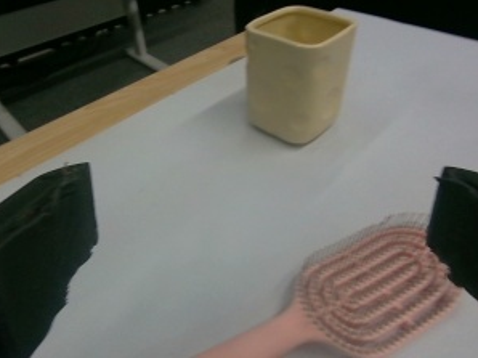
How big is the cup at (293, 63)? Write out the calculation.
Physical span ≈ 13.4 cm
Opposite edges: (279, 137), (305, 7)
Span in the image = √((305 - 279)² + (137 - 7)²) = 133 px
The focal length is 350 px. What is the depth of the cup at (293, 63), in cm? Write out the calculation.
Depth = focal length × physical span / span in the image = 350 × 13.4 / 133 = 35.3 cm
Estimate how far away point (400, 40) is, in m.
0.537
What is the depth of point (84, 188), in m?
0.081
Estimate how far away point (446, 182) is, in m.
0.082
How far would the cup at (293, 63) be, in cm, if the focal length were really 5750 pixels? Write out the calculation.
Depth = focal length × physical span / span in the image = 5750 × 13.4 / 133 = 579.3 cm
